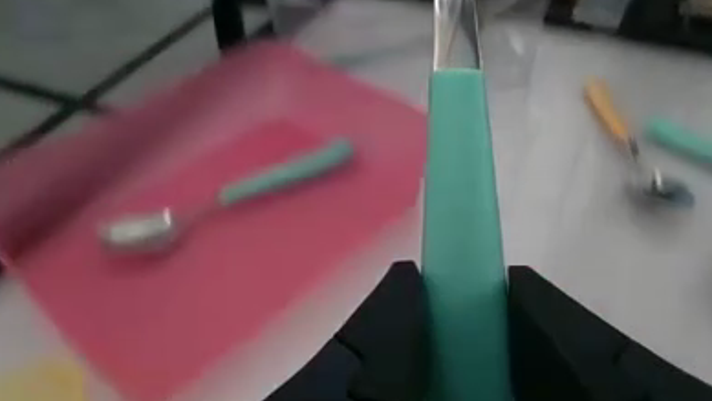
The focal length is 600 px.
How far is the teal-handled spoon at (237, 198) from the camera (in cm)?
41.2
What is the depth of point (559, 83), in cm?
55.6
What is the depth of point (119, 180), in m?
0.43
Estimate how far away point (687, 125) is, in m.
0.51
